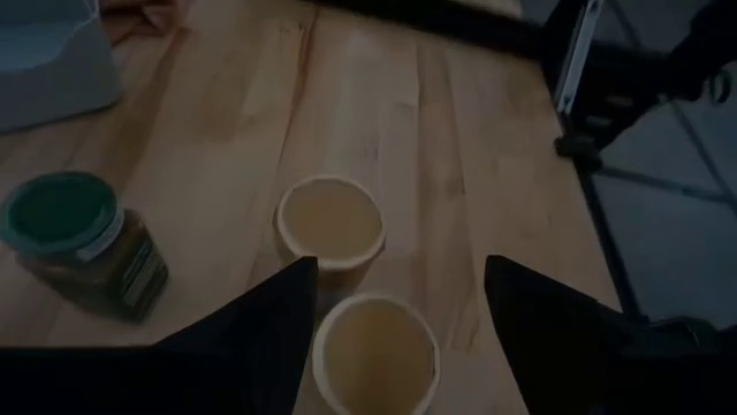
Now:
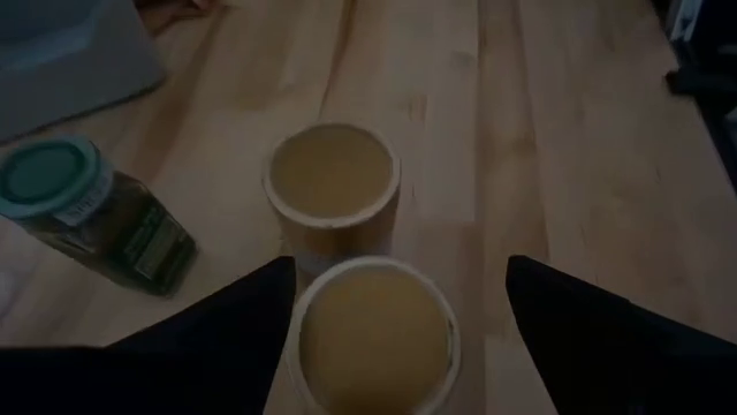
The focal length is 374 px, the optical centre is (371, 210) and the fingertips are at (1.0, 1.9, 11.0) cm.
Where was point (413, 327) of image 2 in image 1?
[406, 348]
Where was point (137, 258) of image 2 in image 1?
[127, 289]
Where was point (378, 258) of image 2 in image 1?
[376, 294]
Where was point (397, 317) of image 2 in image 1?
[393, 341]
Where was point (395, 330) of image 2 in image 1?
[392, 351]
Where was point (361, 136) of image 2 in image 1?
[353, 192]
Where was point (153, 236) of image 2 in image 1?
[142, 268]
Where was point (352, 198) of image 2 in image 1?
[351, 246]
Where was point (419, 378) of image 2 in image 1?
[413, 385]
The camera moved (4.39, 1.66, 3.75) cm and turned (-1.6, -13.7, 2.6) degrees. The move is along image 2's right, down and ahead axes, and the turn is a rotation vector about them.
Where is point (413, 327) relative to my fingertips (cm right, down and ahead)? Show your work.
In image 1: (406, 348)
Lens distortion: small
With the camera's turn undone = (406, 348) rotated by (1.6, 13.7, -2.6) degrees = (506, 340)
Shift in x = 506 - 413 = 93 px
Pixels from centre = 506 - 371 = 135 px
Depth = (focal length × move right - pixels from centre × move ahead) / shift = (374 × 4.39 - 135 × 3.75) / 93 = (1641.86 - 506.25) / 93 = 1135.61 / 93 = 12.2 cm
Right of the camera = (x - centre x) × depth / focal length = (413 - 371) × 12.2 / 374 = 1.4 cm
Down from the camera = (y - centre y) × depth / focal length = (327 - 210) × 12.2 / 374 = 3.8 cm
Offset = (right, down, depth) - fingertips = (1.4, 3.8, 12.2) - (1.0, 1.9, 11.0) = (0.4, 1.9, 1.2) cm
Between the fingers? no
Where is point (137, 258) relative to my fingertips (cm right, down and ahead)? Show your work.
In image 1: (127, 289)
Lens distortion: small
With the camera's turn undone = (127, 289) rotated by (1.6, 13.7, -2.6) degrees = (243, 278)
Shift in x = 243 - 137 = 106 px
Pixels from centre = 243 - 371 = -128 px
Depth = (focal length × move right - pixels from centre × move ahead) / shift = (374 × 4.39 - (-128) × 3.75) / 106 = (1641.86 - (-480)) / 106 = 2121.86 / 106 = 20.0 cm
Right of the camera = (x - centre x) × depth / focal length = (137 - 371) × 20.0 / 374 = -12.5 cm
Down from the camera = (y - centre y) × depth / focal length = (258 - 210) × 20.0 / 374 = 2.6 cm
Offset = (right, down, depth) - fingertips = (-12.5, 2.6, 20.0) - (1.0, 1.9, 11.0) = (-13.5, 0.7, 9.0) cm
Between the fingers? no
